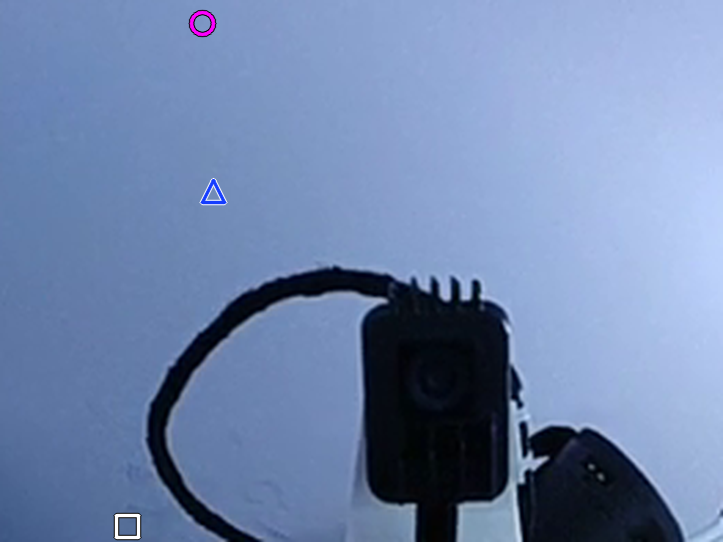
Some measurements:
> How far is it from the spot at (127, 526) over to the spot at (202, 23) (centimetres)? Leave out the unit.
41.6
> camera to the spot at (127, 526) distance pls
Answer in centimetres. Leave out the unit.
74.5
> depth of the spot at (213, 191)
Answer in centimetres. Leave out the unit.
76.8
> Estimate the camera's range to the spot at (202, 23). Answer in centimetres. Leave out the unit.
78.1
